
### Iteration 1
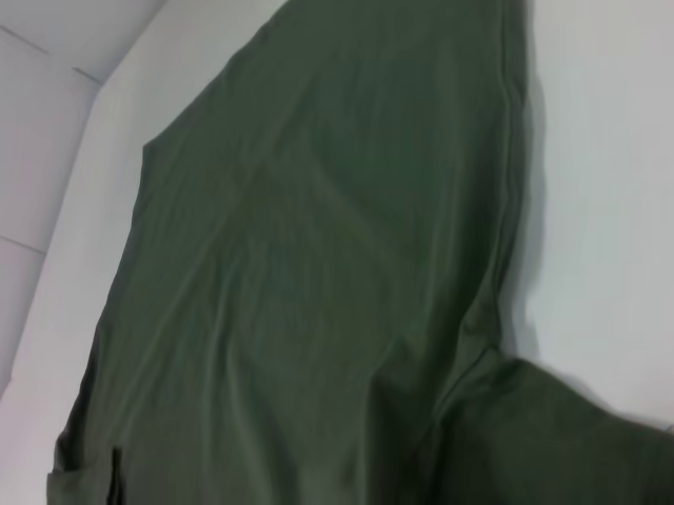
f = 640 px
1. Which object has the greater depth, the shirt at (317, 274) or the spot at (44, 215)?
I think the spot at (44, 215).
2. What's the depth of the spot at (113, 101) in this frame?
That's 1.092m.
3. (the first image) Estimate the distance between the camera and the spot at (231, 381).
The camera is 0.415m from the spot at (231, 381).

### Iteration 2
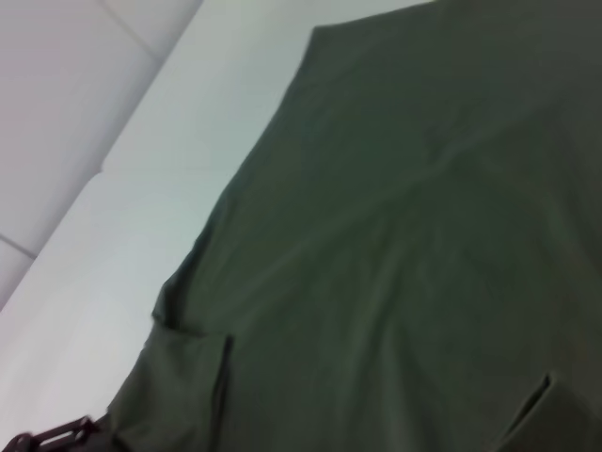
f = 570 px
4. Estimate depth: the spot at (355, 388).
Looks like 0.388m.

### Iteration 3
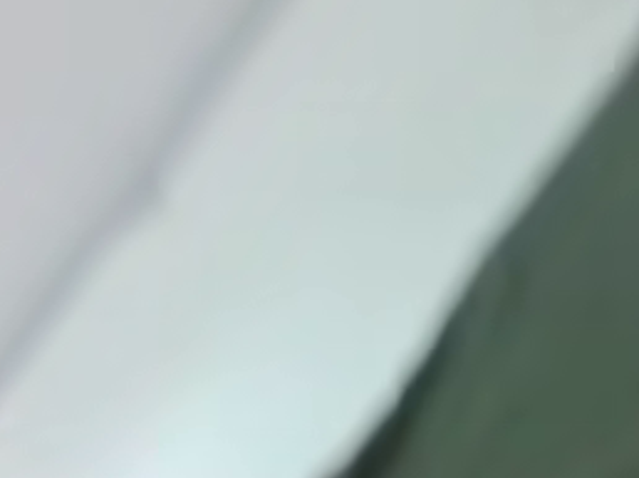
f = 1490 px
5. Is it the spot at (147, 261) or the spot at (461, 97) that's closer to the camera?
The spot at (461, 97) is nearer.
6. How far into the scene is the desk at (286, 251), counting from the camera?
Maybe 0.753m.
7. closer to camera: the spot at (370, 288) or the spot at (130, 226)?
It's the spot at (370, 288).
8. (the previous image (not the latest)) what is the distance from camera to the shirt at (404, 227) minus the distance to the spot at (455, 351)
0.085m behind.
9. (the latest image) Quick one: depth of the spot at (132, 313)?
The depth is 0.827m.
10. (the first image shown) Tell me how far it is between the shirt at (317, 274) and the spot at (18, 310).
The distance is about 0.780m.
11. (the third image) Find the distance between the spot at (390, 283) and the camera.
Roughly 0.660m.
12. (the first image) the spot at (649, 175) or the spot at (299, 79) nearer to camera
The spot at (649, 175), by the look of it.
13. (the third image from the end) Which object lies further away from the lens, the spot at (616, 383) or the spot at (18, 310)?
The spot at (18, 310), by depth.
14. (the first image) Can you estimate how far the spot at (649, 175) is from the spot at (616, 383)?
I'd say 0.080m.
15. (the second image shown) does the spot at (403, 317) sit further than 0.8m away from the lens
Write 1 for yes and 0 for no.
0
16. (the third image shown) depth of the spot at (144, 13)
Around 0.945m.
